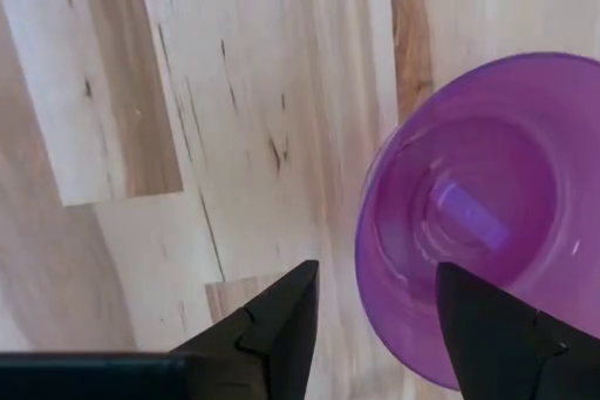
In the wrist camera frame, the gripper points at the purple bowl located at [525, 180] by going up.
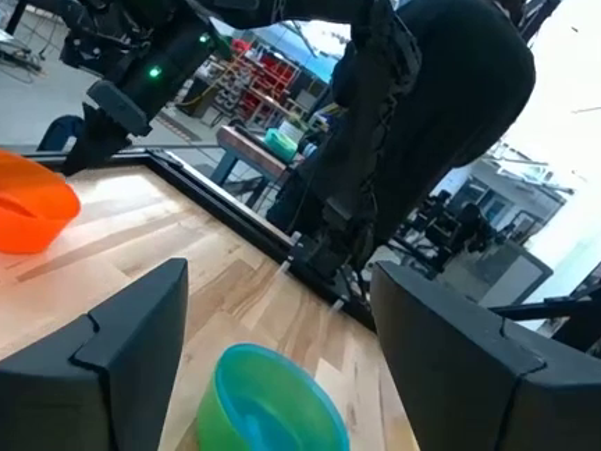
In the wrist camera frame, the gripper points at the bowl located at [266, 409] by going down.
